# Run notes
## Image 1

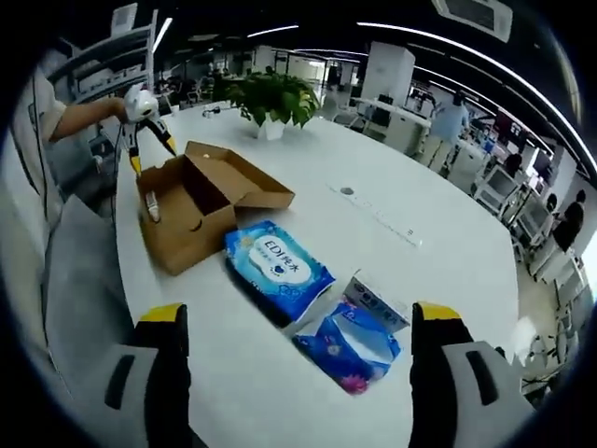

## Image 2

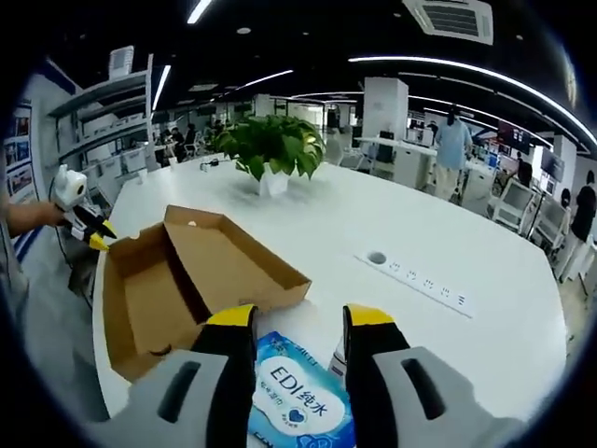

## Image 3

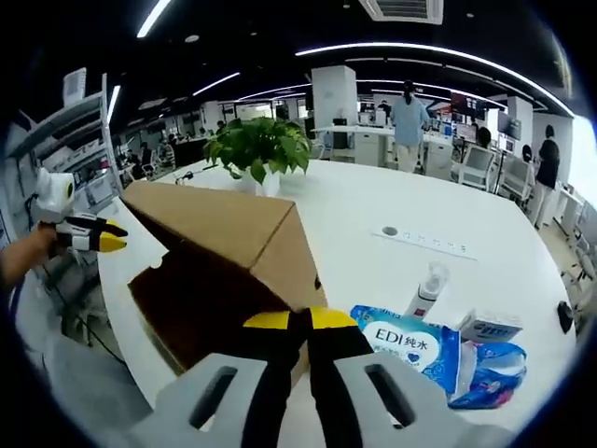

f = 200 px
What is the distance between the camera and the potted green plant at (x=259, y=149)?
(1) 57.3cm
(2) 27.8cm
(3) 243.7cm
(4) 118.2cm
(1) 57.3cm
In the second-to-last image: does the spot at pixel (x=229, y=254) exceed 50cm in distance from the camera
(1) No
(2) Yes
(1) No
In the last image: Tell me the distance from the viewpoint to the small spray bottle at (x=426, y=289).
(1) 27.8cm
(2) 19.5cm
(2) 19.5cm
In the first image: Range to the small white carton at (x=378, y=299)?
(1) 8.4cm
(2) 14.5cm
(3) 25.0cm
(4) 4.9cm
(3) 25.0cm
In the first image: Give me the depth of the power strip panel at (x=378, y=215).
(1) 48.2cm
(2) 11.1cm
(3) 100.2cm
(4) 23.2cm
(1) 48.2cm
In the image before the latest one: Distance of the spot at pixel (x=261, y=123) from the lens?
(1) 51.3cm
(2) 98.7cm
(1) 51.3cm
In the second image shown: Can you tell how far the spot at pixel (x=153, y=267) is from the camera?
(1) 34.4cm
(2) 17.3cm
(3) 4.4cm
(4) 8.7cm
(1) 34.4cm
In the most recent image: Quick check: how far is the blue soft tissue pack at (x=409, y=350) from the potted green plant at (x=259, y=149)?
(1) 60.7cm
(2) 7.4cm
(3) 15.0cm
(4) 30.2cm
(1) 60.7cm
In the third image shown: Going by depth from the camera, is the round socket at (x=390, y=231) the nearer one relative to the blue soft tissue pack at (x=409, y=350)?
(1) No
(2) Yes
(1) No
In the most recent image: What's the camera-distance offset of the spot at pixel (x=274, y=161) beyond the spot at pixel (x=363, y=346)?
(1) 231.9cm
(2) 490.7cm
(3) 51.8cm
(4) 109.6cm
(3) 51.8cm
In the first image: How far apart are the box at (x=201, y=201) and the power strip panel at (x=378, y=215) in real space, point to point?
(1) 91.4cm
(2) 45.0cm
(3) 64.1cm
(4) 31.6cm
(2) 45.0cm
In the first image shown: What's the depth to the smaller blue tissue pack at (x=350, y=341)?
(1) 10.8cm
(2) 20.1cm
(2) 20.1cm
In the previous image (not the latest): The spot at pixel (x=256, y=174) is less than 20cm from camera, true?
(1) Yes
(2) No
(2) No
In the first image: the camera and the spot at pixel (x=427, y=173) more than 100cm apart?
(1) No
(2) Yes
(1) No
